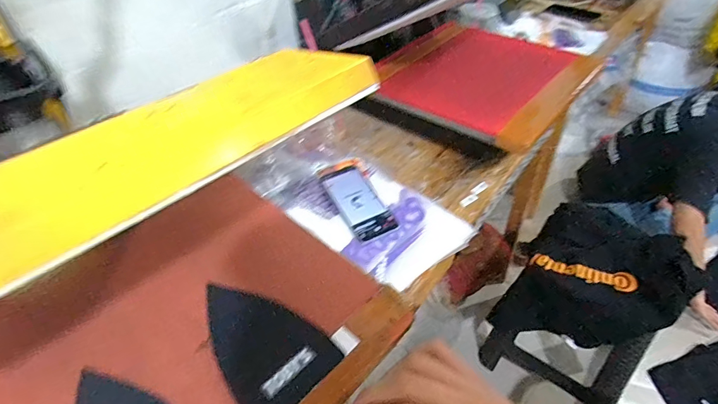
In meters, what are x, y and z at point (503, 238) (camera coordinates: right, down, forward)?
(0.453, 0.116, 1.308)

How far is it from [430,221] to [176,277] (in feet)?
1.309

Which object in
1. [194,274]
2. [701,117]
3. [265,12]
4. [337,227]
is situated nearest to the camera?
[194,274]

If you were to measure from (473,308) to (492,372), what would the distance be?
19.4cm

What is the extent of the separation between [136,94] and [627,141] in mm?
1573

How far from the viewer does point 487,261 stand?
1328mm

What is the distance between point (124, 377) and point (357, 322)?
22.9 cm

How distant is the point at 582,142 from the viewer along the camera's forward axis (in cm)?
200.6

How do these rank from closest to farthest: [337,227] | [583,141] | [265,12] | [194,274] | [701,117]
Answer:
[194,274], [337,227], [265,12], [701,117], [583,141]

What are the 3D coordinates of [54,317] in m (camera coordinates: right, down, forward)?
(-0.310, 0.117, 0.424)

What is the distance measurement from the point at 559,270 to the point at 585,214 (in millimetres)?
178

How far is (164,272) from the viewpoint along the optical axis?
0.464m

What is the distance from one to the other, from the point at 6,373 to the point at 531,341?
1.250m

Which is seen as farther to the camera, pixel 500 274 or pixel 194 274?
pixel 500 274

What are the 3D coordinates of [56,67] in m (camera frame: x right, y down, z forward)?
(-0.446, -0.199, 0.616)

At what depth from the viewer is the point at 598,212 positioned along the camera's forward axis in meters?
1.017

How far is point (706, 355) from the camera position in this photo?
1217 millimetres

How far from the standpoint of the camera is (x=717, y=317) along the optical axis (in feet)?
4.135

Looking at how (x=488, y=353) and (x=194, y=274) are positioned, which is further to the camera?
(x=488, y=353)

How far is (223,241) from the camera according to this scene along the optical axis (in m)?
0.493

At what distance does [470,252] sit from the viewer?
4.315 feet

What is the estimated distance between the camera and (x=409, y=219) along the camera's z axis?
702mm

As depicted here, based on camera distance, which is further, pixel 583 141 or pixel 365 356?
pixel 583 141
